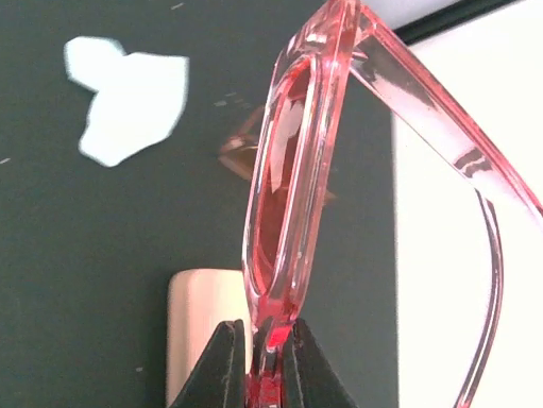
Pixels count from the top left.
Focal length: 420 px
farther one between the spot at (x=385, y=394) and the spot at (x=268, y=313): The spot at (x=385, y=394)
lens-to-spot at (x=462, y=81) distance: 0.69 meters
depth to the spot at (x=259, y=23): 0.49 meters
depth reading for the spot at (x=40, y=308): 0.27 meters
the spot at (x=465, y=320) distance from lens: 0.59 meters
